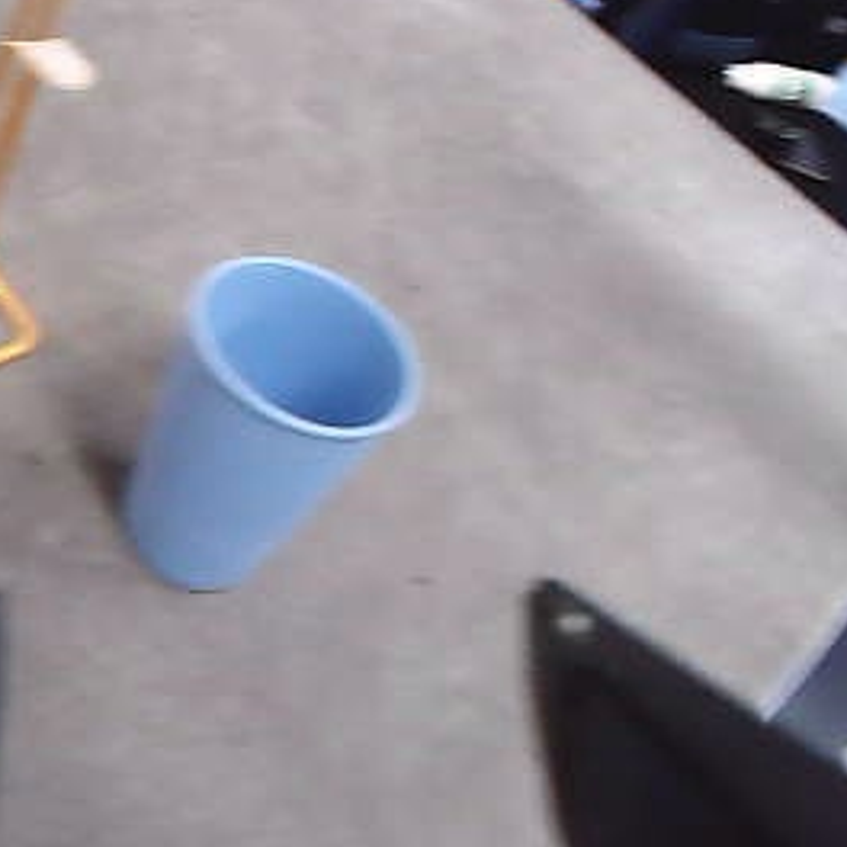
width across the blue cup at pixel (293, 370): 7.2 centimeters
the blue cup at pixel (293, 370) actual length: 12.3 centimeters
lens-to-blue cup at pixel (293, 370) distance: 52.9 centimeters
